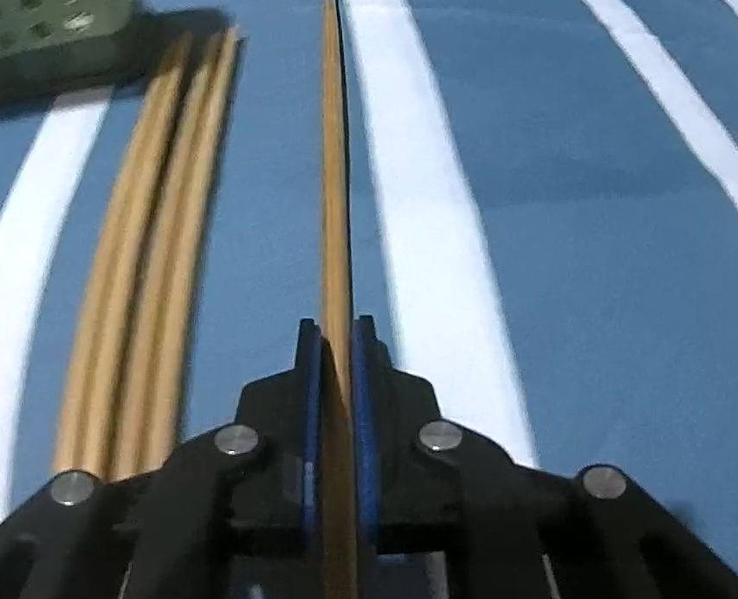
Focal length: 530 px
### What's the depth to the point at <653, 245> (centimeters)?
Its depth is about 15.6 centimeters.

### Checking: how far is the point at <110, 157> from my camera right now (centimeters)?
Depth: 17.0 centimeters.

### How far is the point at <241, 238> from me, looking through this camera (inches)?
6.1 inches from the camera.

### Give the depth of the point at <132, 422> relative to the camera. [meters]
The camera is 0.121 meters from the point at <132, 422>.

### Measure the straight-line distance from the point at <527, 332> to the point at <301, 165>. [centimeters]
About 8.9 centimeters, straight-line.

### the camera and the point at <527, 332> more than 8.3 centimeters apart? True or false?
True

